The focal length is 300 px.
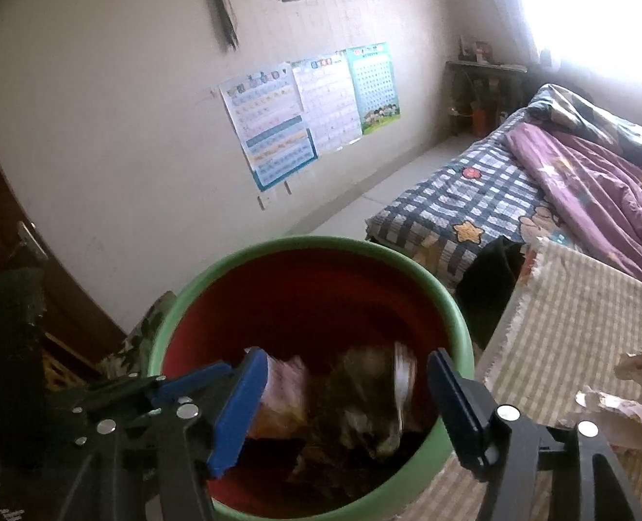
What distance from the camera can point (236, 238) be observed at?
1.48 metres

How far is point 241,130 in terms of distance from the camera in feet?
4.16

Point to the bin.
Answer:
[452, 335]

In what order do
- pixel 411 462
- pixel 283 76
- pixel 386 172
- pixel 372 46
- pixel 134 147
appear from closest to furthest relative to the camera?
pixel 411 462, pixel 134 147, pixel 283 76, pixel 372 46, pixel 386 172

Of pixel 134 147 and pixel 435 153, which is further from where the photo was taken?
pixel 435 153

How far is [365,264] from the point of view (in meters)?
0.25

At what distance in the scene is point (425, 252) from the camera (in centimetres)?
74.0

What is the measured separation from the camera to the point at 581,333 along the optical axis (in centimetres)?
18.0

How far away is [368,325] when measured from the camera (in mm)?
284

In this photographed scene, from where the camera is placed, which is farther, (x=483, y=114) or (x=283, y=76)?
(x=483, y=114)

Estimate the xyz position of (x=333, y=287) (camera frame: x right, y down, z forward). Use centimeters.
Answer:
(1.1, 2.5, 28.2)

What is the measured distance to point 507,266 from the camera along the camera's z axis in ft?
1.83

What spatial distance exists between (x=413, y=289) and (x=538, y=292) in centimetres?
13.2

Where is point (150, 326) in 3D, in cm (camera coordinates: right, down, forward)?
(-56.6, 20.5, 84.9)

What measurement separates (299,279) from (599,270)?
1.054 ft

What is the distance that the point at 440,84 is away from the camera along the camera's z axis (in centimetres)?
203.5

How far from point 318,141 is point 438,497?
1652mm

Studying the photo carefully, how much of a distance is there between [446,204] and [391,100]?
1.30 metres
